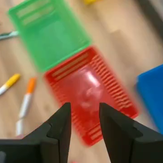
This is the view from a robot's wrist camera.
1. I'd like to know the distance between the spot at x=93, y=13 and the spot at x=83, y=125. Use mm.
about 262 mm
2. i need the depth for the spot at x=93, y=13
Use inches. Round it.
about 14 in
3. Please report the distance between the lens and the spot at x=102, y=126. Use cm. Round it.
about 10 cm
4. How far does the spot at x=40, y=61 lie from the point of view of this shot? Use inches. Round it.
about 13 in
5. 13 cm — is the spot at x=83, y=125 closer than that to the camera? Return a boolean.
false
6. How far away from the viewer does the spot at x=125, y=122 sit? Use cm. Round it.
about 7 cm
